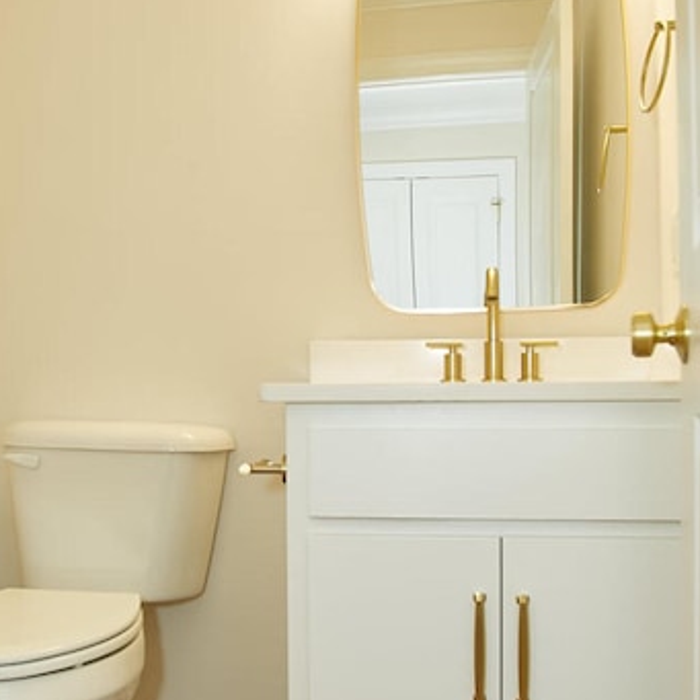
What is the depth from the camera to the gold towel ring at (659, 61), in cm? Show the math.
Edges: (665, 18), (646, 115)
True size across the line of sight ≈ 18.5 cm
Apparent size = √((665 − 646)² + (115 − 18)²) = 99 px
Focal length ≈ 1190 px
Depth = focal length × true size ÷ apparent size = 1190 × 18.5 ÷ 99 = 222.4 cm
